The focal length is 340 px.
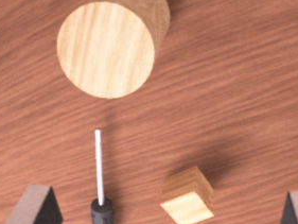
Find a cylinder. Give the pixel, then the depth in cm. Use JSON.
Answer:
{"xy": [114, 39], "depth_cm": 16.1}

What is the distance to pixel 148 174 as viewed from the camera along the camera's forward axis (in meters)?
0.294

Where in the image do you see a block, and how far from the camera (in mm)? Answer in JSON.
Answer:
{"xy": [188, 197], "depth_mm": 257}

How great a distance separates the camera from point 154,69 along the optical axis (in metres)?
0.244

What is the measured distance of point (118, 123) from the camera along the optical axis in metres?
0.272

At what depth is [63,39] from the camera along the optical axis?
165 mm

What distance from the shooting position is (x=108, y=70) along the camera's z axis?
17.0 cm

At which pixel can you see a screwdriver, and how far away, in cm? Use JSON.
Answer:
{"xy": [102, 204], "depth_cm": 30.3}

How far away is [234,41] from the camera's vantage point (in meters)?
0.223

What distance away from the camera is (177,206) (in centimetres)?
26.4

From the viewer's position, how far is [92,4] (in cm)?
15.4

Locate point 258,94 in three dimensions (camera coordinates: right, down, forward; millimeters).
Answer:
(80, -13, 241)

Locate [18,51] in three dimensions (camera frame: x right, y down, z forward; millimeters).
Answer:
(-104, -47, 254)
